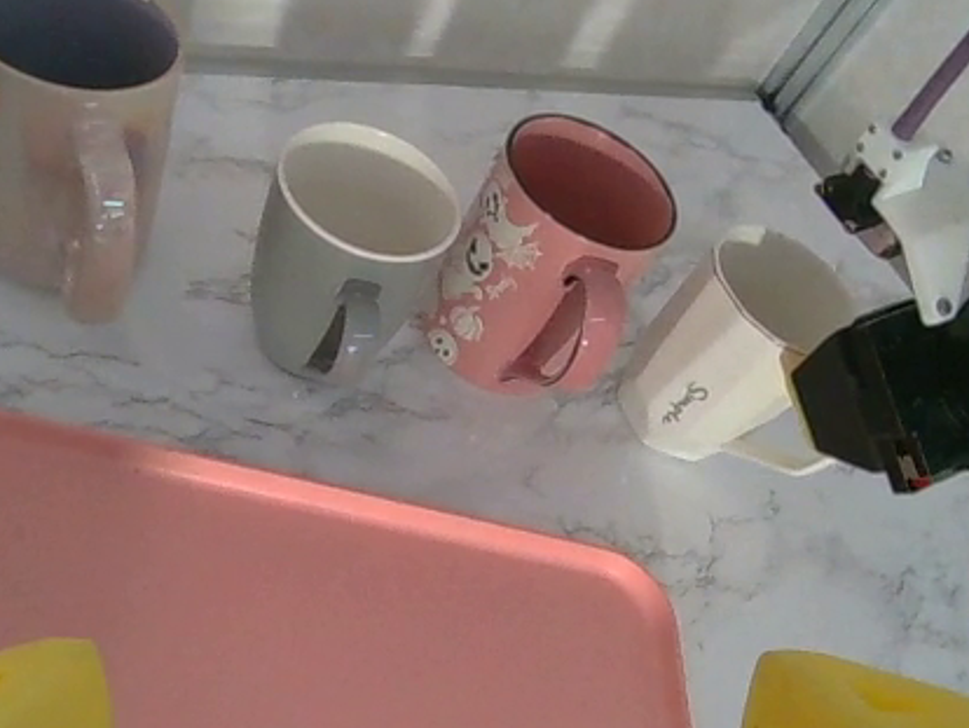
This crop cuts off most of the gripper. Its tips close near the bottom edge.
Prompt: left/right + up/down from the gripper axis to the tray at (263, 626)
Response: 6.7 centimetres to the left; 18.0 centimetres down

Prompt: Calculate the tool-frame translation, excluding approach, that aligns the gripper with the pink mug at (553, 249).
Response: 5.1 centimetres to the right; 6.3 centimetres down

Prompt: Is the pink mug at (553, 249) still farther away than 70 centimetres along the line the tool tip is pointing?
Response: no

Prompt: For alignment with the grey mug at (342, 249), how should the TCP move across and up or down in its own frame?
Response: 3.6 centimetres to the left; 4.9 centimetres down

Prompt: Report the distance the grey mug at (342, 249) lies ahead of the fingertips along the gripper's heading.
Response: 27.1 centimetres

